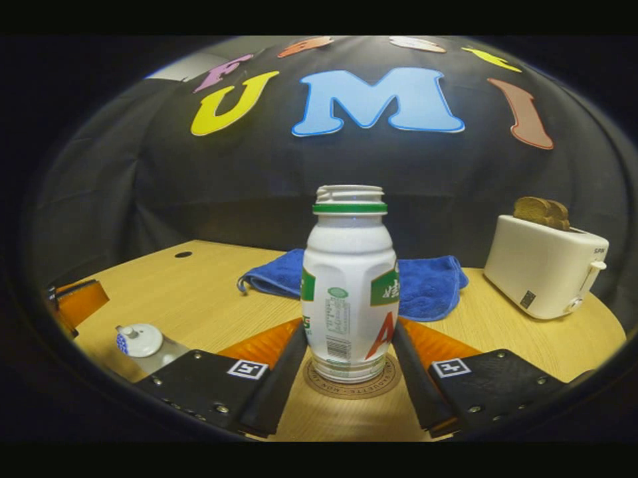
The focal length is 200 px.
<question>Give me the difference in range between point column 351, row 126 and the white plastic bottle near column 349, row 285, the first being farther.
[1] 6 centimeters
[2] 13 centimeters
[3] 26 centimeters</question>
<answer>3</answer>
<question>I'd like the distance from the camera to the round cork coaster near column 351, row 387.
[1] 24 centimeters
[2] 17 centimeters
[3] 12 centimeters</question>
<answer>3</answer>
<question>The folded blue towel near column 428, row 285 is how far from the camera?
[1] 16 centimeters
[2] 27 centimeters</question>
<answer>2</answer>
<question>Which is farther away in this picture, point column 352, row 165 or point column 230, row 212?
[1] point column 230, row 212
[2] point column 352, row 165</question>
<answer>1</answer>
